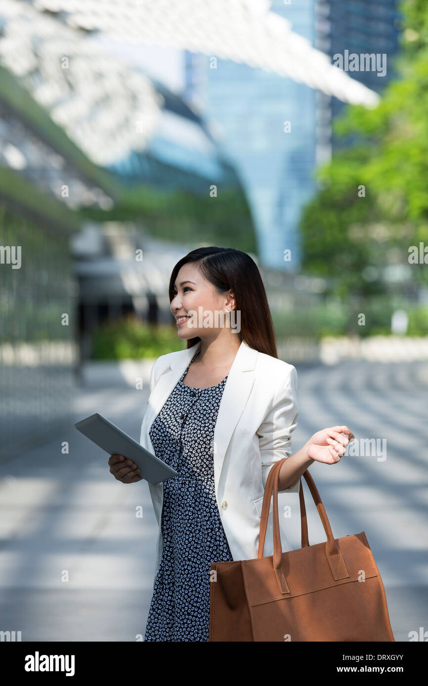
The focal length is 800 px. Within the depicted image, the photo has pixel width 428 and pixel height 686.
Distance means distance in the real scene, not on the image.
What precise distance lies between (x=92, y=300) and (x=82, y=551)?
2824 centimetres

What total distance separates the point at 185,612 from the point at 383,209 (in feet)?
105

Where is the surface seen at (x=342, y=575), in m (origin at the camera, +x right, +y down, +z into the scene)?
(0.35, 0.64, 2.21)

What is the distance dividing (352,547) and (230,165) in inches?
2273

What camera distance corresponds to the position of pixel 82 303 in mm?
34125

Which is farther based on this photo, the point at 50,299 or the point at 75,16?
the point at 50,299

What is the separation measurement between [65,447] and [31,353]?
1520mm

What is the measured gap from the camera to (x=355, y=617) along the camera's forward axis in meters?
2.19

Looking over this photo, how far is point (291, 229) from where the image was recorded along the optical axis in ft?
158

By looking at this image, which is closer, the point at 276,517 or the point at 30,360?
the point at 276,517

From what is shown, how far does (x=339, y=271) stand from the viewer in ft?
141

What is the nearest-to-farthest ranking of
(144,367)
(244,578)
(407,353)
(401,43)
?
(244,578) < (401,43) < (144,367) < (407,353)

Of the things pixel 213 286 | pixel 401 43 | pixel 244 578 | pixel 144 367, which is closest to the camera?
pixel 244 578

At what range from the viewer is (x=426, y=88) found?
16703 mm

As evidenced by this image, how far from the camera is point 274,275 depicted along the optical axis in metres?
35.4

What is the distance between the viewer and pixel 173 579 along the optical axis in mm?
2703

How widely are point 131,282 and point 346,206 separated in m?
14.2

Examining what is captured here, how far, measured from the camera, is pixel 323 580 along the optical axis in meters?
2.20

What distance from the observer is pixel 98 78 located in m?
22.3

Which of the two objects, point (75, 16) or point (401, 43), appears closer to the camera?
point (75, 16)

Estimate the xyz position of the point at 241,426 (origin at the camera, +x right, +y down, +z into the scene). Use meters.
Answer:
(0.09, 0.26, 2.52)

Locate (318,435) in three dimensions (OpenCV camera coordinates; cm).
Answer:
(30, 27, 233)
